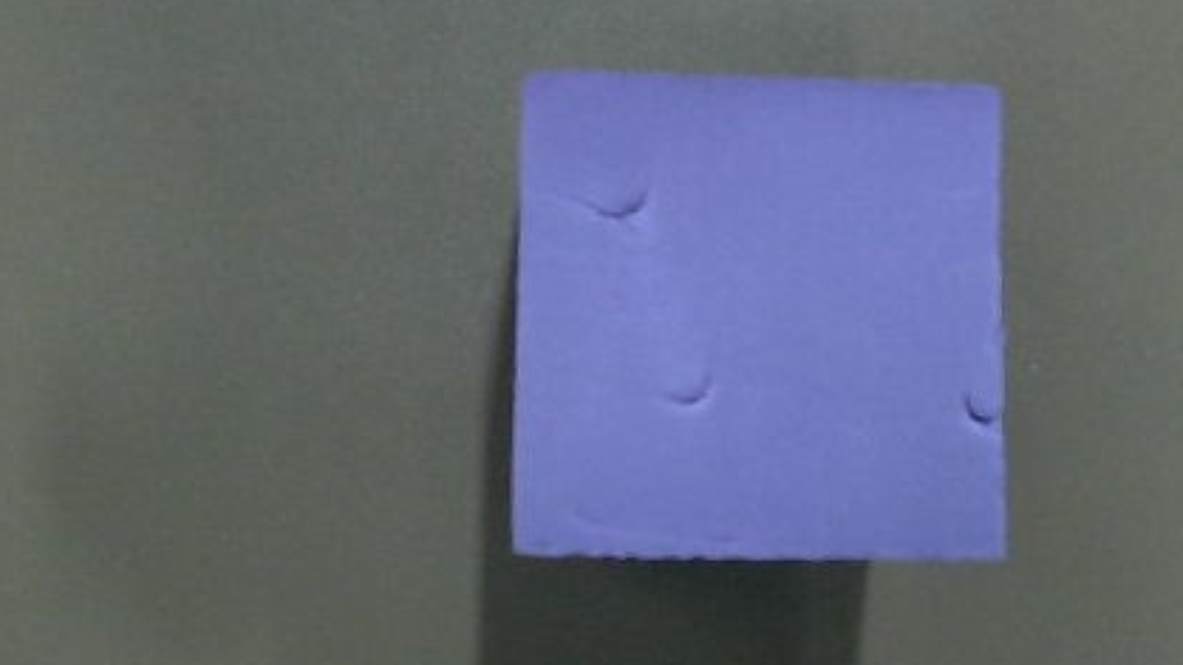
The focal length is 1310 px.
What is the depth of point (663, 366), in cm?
16.1
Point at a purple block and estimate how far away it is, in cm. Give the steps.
Position in the image: (759, 258)
Edge pixels: (519, 313), (1000, 321)
Span in pixels = sqrt((1000 - 519)^2 + (321 - 313)^2) = 481 px
Physical span ≈ 6.0 cm
Distance from the camera = focal length * physical span / span in pixels = 1310 * 6.0 / 481 = 16.3 cm
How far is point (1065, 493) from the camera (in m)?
0.223
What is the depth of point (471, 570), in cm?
21.8
